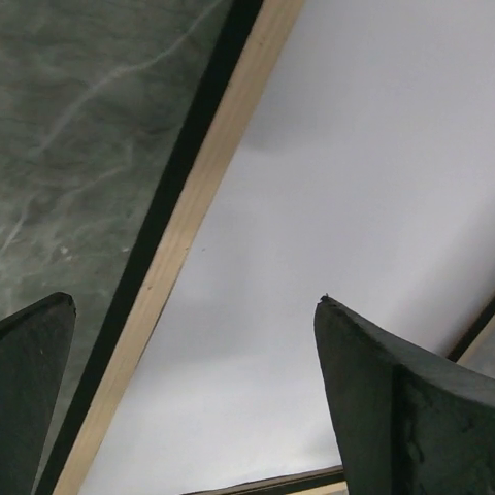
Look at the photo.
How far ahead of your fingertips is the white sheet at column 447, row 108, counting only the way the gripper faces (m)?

0.132 metres

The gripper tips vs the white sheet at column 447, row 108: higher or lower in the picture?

Lower

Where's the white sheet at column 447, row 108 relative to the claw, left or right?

Right

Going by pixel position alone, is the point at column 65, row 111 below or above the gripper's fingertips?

Above

